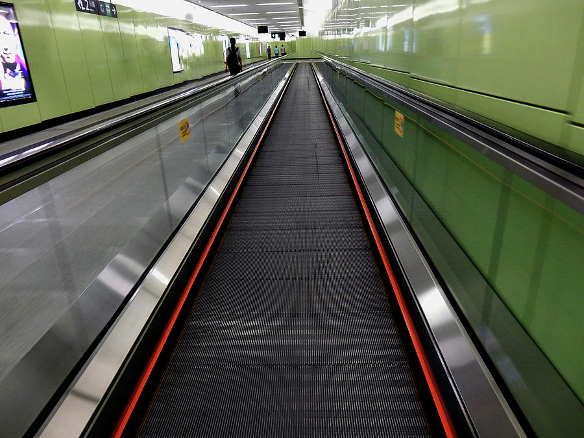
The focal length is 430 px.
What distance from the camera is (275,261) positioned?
3830 mm

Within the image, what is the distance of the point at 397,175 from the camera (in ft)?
14.1

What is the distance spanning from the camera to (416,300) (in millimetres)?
2713

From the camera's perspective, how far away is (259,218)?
475cm

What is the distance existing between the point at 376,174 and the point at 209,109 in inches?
84.9

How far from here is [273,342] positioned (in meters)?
2.81

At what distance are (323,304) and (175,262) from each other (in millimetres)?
1170

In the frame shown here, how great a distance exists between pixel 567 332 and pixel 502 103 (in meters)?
1.13

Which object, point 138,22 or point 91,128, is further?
point 138,22

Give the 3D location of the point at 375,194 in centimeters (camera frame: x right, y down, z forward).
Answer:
(87, -25, 449)

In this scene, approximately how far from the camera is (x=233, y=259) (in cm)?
387

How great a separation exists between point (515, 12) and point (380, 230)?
2.21 m

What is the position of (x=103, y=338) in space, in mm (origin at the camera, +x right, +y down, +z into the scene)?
(-1032, 654, 2352)

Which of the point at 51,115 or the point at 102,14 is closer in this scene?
the point at 51,115

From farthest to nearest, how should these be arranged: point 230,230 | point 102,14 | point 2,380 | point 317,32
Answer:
1. point 317,32
2. point 102,14
3. point 230,230
4. point 2,380

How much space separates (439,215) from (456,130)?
3.27ft

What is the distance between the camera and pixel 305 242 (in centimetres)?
417

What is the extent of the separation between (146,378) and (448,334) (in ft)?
5.42

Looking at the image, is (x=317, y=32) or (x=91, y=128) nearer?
(x=91, y=128)

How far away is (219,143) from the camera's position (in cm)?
583

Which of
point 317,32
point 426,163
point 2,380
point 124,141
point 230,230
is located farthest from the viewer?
point 317,32

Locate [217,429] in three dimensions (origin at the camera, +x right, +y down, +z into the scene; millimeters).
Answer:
(-378, 1061, 2168)

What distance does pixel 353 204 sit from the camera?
5102 mm
